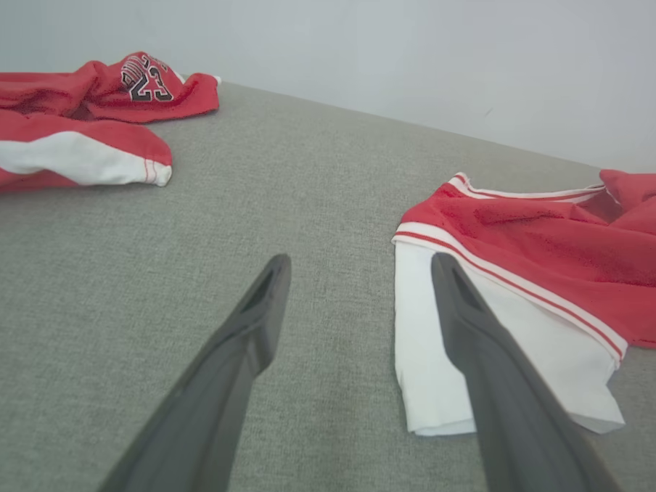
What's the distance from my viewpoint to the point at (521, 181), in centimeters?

Roughly 34.5 cm.

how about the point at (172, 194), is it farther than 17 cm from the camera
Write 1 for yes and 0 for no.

1

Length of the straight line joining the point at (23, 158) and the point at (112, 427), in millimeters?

The distance is about 159 mm.

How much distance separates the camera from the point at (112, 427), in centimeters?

Roughly 15.0 cm.

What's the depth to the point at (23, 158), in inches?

Maybe 8.0 in.

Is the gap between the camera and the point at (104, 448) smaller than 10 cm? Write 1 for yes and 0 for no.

0

